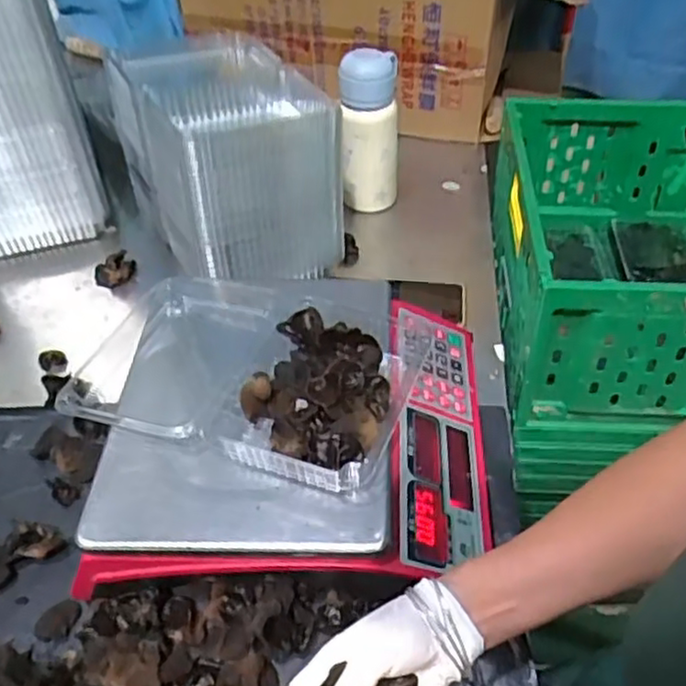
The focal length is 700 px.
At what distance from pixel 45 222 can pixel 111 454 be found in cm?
47.6

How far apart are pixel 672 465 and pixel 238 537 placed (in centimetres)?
29.4

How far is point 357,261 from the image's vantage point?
0.911 metres

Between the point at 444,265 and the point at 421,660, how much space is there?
22.09 inches

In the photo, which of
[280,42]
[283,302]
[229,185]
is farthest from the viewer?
[280,42]

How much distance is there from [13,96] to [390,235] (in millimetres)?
459

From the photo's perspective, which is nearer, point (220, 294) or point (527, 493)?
point (220, 294)

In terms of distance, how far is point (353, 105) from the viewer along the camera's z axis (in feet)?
2.926

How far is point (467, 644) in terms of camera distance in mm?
423

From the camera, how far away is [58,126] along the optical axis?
855 mm

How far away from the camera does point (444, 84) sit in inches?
41.51

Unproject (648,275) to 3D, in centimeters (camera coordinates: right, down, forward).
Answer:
(39.4, -8.5, 89.3)

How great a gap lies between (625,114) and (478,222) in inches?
8.90

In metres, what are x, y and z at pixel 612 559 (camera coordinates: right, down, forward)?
(0.170, 0.137, 0.425)

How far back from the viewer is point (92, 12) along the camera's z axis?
141.3cm

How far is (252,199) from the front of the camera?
29.32 inches

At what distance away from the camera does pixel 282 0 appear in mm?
1084

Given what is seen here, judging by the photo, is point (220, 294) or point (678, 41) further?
point (678, 41)

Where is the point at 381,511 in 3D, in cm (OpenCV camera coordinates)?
(2.9, 12.3, 50.4)

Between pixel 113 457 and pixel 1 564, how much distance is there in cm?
14.8

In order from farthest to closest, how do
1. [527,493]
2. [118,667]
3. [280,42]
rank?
1. [280,42]
2. [527,493]
3. [118,667]

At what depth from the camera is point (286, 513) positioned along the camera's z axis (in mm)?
503
